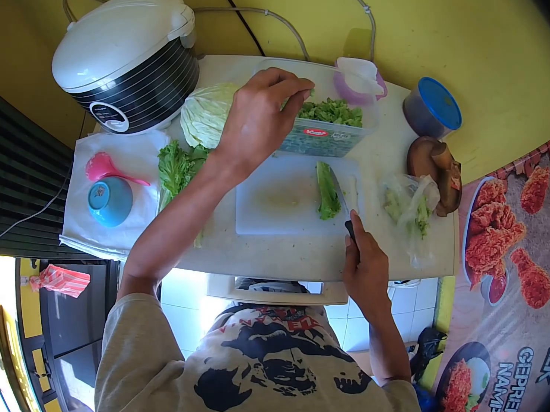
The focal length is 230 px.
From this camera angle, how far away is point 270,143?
0.780 feet

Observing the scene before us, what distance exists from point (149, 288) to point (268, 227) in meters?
0.222

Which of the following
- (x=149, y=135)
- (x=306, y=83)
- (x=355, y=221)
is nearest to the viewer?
(x=306, y=83)

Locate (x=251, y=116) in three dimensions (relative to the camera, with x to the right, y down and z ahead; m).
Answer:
(-0.022, -0.090, 0.218)

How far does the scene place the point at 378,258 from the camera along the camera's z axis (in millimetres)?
312

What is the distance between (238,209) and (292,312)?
8.25 inches

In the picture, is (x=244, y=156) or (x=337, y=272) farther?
(x=337, y=272)

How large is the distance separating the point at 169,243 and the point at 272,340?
189 millimetres

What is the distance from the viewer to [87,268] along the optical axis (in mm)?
1226

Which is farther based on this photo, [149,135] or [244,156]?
[149,135]

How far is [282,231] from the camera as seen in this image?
15.75 inches

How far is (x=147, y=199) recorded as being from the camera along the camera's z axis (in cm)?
38.4

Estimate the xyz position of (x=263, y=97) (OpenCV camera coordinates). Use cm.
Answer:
(-0.9, -10.5, 20.4)

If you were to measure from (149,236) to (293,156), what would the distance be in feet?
0.934

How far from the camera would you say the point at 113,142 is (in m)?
0.400

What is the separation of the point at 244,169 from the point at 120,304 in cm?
23.2

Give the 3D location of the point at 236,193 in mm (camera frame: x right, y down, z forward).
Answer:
(-67, -23, 398)

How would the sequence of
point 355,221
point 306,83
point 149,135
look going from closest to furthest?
point 306,83 < point 355,221 < point 149,135

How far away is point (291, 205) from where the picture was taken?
40.5 cm

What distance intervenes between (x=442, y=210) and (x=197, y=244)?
538 millimetres

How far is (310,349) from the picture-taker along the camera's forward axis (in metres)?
0.257

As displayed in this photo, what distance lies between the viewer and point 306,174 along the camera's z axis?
41.1cm

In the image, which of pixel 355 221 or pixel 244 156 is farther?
pixel 355 221
